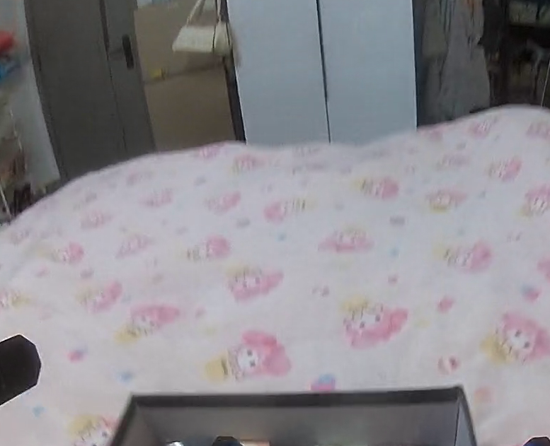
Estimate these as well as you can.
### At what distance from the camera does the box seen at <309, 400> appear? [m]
0.333

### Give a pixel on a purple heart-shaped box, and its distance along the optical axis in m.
Not visible.

